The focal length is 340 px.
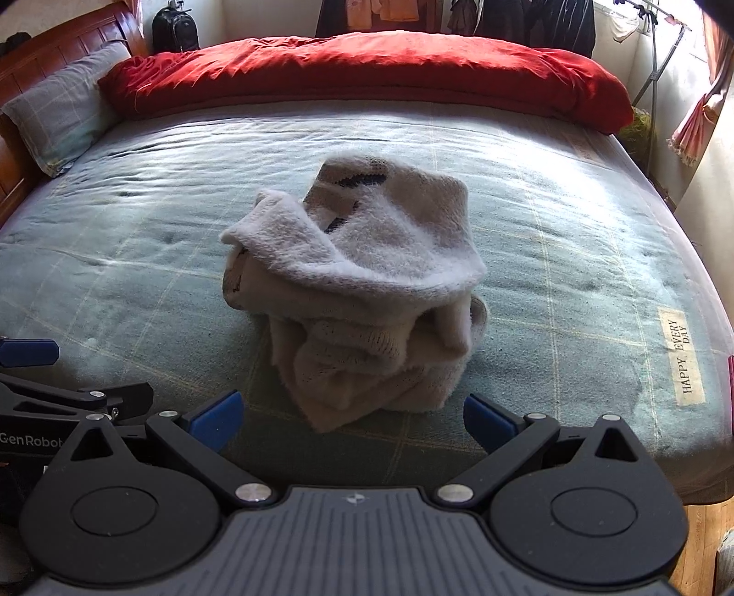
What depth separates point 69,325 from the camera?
37.0cm

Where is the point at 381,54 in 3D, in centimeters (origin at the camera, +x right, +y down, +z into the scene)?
(7.1, -70.6, 72.7)

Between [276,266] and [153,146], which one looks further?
[153,146]

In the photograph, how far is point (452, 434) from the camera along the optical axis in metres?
0.293

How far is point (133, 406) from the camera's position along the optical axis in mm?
141

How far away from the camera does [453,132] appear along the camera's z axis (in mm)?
630

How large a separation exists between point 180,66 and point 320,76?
644 millimetres

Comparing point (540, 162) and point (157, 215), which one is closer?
point (157, 215)

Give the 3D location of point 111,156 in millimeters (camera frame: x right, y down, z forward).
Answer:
(-695, -453, 715)

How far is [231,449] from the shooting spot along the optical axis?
0.302 meters

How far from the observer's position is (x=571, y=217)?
1.521 feet

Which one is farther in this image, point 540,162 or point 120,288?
point 540,162

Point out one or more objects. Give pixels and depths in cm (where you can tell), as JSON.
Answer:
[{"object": "drying rack", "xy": [653, 75]}, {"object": "sweater", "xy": [363, 294], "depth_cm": 21.8}, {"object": "grey pillow", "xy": [60, 110]}, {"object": "red duvet", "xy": [367, 69], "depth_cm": 71.2}]

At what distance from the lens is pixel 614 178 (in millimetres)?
566

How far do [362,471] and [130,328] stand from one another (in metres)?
0.322

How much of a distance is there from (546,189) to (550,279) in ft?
0.758

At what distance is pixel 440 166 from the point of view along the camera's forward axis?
0.543 m

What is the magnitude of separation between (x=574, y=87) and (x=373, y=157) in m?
0.812
